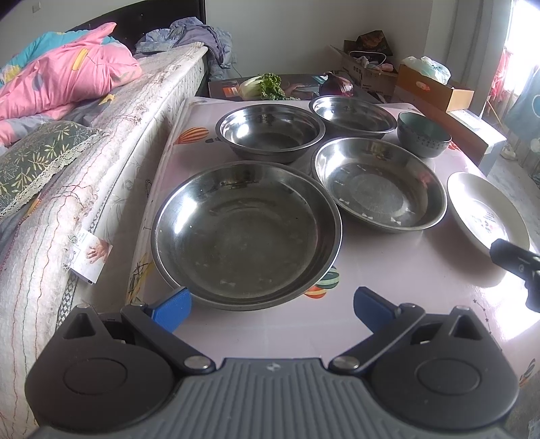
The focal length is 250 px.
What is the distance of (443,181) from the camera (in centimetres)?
36.8

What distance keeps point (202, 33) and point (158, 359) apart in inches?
64.56

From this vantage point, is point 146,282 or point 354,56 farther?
point 354,56

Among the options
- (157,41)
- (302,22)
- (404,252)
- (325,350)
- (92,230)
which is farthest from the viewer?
(302,22)

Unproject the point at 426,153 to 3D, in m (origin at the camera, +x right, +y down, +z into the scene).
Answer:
(0.283, -0.143, 0.386)

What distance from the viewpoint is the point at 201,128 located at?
455 mm

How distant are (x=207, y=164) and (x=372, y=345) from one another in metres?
0.360

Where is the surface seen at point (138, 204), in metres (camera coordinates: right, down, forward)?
(-0.280, -0.055, 0.473)

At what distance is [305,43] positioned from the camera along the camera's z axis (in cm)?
148.6

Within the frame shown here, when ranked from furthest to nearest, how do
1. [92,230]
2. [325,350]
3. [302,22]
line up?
[302,22] → [92,230] → [325,350]

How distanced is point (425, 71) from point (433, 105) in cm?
16.2

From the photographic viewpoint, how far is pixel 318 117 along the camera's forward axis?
0.389 metres

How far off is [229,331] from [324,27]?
6.634 feet

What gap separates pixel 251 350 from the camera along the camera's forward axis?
0.674ft

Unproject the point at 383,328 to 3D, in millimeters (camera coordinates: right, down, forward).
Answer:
(38, 33, 75)

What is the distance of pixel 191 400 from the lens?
0.045m

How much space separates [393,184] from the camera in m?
0.347

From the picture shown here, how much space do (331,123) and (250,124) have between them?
136 millimetres

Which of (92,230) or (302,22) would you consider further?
(302,22)

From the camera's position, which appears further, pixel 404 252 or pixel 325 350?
pixel 404 252

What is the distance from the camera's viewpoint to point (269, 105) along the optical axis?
1.306ft

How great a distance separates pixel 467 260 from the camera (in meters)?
0.263

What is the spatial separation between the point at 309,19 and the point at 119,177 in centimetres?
179.9
